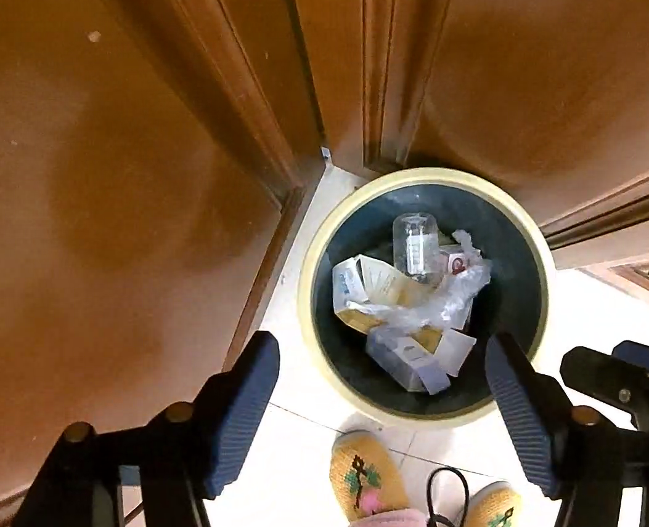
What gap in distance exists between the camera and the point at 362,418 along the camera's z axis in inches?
21.32

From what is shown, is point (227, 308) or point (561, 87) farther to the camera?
point (227, 308)

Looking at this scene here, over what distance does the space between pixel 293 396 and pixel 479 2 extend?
53.6 centimetres

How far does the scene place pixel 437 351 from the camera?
41.2cm

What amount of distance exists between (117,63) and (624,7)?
0.226 m

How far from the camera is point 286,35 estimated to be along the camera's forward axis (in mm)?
243

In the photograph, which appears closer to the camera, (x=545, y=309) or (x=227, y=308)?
(x=545, y=309)

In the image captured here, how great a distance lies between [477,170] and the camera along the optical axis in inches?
14.26

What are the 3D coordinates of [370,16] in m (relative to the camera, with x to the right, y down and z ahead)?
(0.025, -0.162, 0.211)

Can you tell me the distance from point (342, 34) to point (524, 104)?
0.142 m

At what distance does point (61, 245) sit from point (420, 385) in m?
0.365

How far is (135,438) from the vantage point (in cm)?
7.9

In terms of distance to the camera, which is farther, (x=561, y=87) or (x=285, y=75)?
(x=285, y=75)

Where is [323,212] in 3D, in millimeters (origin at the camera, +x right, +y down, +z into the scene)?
(-2, -74, 556)

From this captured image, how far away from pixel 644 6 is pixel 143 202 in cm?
27.4

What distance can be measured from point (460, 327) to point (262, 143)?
0.964ft

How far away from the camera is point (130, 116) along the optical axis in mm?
153

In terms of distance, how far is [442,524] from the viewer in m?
0.485

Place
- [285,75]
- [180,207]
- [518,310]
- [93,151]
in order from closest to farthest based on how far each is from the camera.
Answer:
[93,151], [180,207], [285,75], [518,310]

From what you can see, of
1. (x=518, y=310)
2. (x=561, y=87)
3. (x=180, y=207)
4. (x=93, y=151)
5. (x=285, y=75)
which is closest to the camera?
(x=93, y=151)

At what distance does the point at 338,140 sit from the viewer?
1.487ft

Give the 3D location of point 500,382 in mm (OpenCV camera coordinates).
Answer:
(52, 37, 103)

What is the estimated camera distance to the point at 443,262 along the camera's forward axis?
42.7cm
